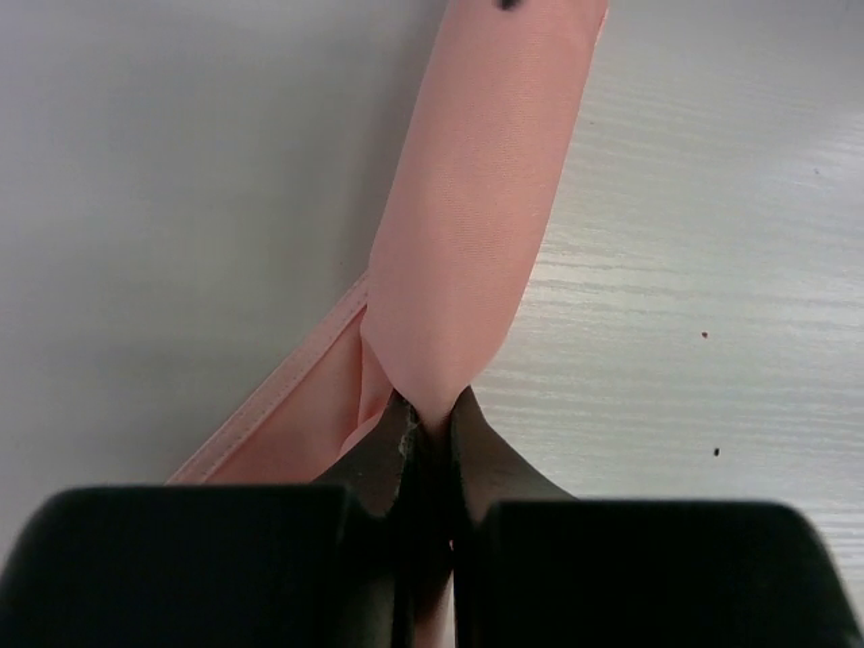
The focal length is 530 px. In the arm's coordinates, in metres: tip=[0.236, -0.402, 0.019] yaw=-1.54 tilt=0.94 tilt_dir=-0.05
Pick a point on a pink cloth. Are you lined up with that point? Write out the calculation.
Pink cloth: at (419, 327)
Where the gripper would land if lowered vertically: (430, 390)
Offset right in the image: about -0.005 m
Offset up in the image: about 0.018 m
Image right, in the arm's axes = (cos(yaw), sin(yaw)) = (cos(-1.54), sin(-1.54)) = (0.031, -1.000)
Image up, in the arm's axes = (-sin(yaw), cos(yaw)) = (1.000, 0.031)
Move = offset right * image right + offset up * image up = -0.005 * (0.031, -1.000) + 0.018 * (1.000, 0.031) = (0.018, 0.006) m
New position = tip + move = (0.236, -0.402) + (0.018, 0.006) = (0.254, -0.396) m
Distance to move = sqrt(0.018^2 + 0.006^2) = 0.019 m
Lined up (within 0.02 m)? 0.019 < 0.02, so yes
